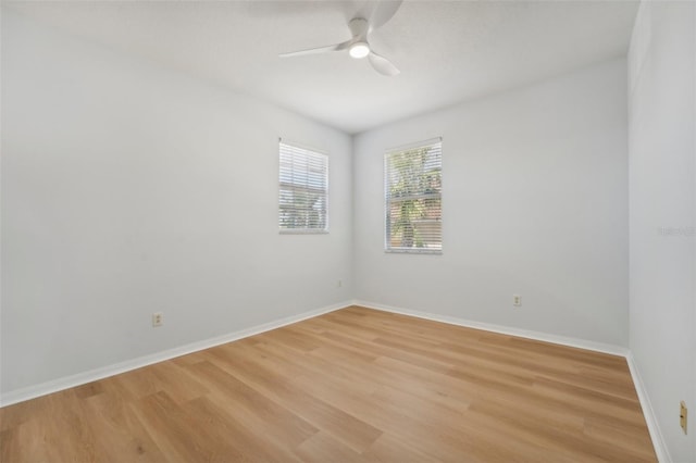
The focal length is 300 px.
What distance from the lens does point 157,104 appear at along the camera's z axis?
106 inches

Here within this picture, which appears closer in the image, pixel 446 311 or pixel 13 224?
pixel 13 224

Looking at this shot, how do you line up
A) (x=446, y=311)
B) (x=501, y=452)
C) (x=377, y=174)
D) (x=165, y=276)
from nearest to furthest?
(x=501, y=452)
(x=165, y=276)
(x=446, y=311)
(x=377, y=174)

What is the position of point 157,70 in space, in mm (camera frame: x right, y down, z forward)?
(-1748, -1479, 2709)

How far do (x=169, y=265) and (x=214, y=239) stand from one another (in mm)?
495

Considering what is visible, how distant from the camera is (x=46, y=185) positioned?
2145 mm

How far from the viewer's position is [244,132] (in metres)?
3.36

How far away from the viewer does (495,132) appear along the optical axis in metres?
3.40

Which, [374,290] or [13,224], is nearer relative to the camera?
[13,224]

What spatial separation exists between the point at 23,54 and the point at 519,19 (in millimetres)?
3562

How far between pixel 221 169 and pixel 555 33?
3228 millimetres

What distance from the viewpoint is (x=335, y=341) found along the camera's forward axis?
3.08 metres

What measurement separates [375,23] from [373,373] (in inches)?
99.4

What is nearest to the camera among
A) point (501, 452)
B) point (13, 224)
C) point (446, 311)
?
point (501, 452)

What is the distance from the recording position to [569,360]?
255cm

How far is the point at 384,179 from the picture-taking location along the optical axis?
4.40m

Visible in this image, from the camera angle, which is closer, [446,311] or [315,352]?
[315,352]

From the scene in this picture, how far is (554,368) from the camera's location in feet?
7.84

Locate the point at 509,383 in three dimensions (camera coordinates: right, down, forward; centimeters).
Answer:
(119, 111, 217)

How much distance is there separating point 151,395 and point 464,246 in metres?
3.34

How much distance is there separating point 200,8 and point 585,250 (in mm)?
3810

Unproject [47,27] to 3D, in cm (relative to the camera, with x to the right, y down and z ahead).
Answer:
(-221, -150, 218)

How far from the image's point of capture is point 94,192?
2.35 metres
